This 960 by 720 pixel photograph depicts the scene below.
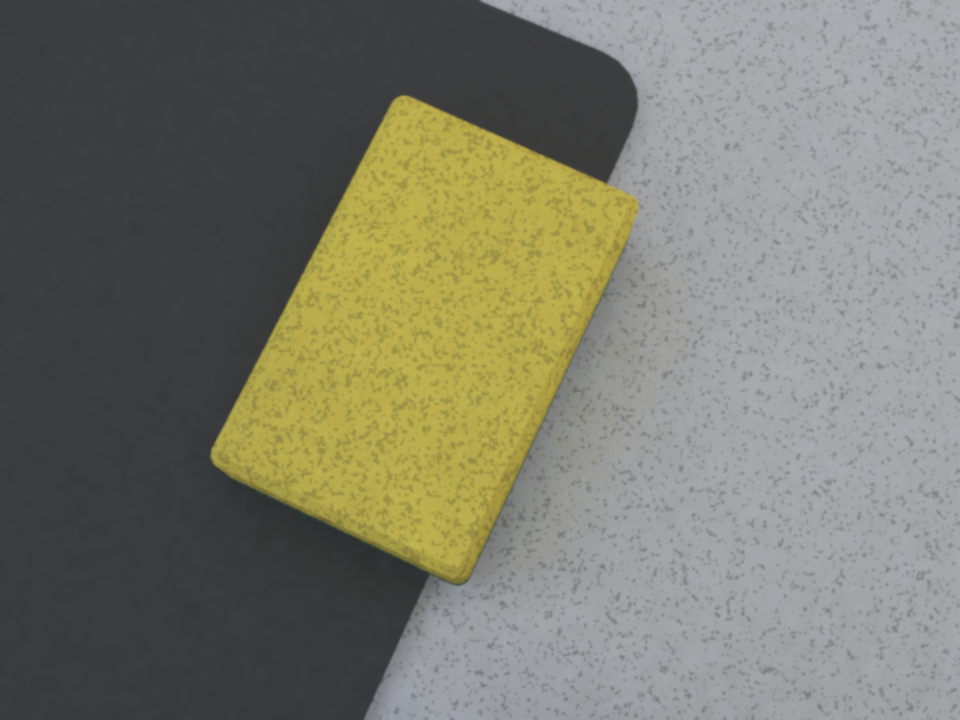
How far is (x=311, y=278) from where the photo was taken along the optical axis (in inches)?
11.06

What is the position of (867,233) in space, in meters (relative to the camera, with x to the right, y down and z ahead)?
(0.086, -0.028, 0.311)

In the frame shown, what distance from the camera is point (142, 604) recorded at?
29.0 cm

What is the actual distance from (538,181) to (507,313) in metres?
0.03

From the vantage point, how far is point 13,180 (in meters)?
0.31

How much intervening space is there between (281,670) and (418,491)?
2.00 inches

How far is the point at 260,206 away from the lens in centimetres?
31.0

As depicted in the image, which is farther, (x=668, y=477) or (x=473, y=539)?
(x=668, y=477)

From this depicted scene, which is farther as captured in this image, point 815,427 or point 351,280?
point 815,427

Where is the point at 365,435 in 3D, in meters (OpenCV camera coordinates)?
(-0.022, 0.015, 0.274)

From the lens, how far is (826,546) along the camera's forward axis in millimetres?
296

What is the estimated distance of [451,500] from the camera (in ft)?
0.89

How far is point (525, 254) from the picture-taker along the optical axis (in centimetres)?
28.2

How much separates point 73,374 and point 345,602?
7.7 centimetres

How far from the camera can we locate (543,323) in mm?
279

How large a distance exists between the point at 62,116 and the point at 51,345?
0.174ft

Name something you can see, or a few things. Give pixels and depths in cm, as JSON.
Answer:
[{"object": "sponge", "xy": [427, 339], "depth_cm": 27.8}]

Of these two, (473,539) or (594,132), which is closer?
(473,539)
